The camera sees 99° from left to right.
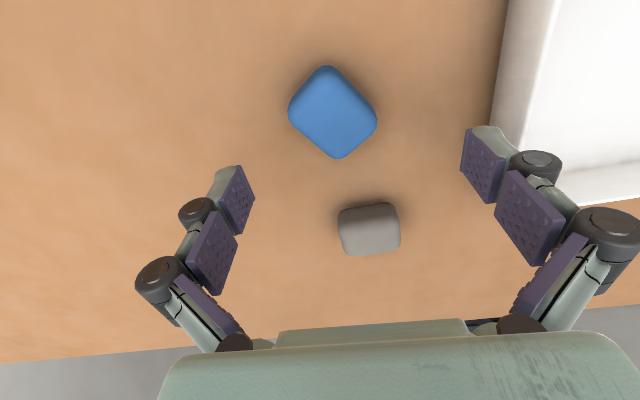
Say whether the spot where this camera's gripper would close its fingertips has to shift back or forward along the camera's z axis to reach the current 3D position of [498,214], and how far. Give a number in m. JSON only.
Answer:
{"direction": "back", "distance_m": 0.032}

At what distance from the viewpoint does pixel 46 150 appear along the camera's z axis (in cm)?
18.3

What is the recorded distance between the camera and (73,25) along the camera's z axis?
136 mm

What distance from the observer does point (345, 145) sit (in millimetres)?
148

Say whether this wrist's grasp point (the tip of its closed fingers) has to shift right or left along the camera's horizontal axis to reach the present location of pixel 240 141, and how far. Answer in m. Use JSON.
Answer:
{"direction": "left", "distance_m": 0.066}

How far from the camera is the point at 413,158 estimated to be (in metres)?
0.182

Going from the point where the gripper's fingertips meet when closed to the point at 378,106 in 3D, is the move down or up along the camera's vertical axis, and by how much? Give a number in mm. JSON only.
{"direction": "up", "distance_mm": 37}

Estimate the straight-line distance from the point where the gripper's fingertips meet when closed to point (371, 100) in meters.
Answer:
0.047

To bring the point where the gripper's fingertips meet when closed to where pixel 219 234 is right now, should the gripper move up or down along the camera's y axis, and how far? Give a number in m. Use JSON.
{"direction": "down", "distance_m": 0.031}

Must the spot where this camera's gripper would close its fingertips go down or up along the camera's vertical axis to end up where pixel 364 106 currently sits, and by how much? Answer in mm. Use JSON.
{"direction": "up", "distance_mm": 30}

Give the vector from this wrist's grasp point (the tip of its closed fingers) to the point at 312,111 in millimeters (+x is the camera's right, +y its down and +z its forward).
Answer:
(-19, -27, -2)

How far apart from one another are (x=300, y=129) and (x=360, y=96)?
35 millimetres

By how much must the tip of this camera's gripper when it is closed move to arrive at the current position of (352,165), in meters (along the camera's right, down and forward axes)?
(0.007, -0.006, 0.048)

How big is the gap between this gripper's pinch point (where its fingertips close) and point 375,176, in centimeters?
5.9

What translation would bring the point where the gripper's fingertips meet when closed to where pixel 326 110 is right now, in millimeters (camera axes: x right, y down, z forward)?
(-12, -27, -3)

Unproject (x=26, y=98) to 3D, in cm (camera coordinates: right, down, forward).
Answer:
(-17.1, -5.9, 16.0)

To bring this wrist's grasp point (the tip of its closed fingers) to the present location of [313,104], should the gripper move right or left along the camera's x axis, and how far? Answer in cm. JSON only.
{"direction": "left", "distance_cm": 1.8}

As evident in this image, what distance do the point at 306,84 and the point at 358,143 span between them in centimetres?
4.0

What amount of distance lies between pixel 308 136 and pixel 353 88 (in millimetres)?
33

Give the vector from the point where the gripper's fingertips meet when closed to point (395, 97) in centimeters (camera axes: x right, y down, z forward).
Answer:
(2.8, -4.1, 1.8)
